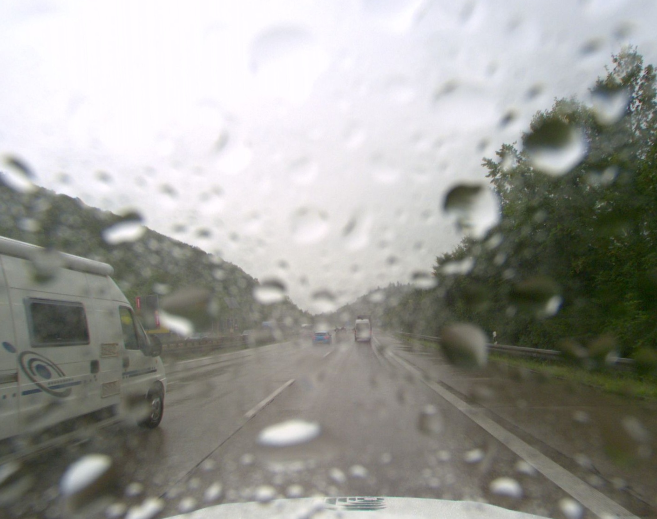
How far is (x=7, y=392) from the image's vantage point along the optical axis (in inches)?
161

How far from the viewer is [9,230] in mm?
4667

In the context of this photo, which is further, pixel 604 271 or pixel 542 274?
pixel 542 274

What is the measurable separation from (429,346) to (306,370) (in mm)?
20695

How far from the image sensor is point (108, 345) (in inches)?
234

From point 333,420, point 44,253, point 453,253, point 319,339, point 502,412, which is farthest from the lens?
point 453,253

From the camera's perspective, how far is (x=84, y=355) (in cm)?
530

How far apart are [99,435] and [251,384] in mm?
7147

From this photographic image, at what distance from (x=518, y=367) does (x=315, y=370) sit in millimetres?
7239

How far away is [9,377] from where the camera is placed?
4128 mm

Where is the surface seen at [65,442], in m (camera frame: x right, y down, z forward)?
(-3.03, 2.09, 5.05)

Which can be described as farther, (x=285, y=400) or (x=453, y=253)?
(x=453, y=253)

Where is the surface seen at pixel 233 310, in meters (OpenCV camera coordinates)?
(-9.43, 5.18, 45.08)

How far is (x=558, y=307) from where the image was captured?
21774mm

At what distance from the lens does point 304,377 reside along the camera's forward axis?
13359 mm

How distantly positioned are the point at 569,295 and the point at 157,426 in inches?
790

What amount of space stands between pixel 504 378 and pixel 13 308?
1170cm

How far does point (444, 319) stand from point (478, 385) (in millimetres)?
42287

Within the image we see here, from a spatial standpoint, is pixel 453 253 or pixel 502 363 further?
pixel 453 253

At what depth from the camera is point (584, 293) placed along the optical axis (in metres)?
20.1

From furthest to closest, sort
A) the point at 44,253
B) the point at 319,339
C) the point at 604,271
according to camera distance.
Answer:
the point at 319,339 → the point at 604,271 → the point at 44,253

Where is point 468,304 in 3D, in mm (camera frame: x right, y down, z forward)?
(12472, 4067, 39511)

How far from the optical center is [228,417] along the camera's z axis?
735 centimetres
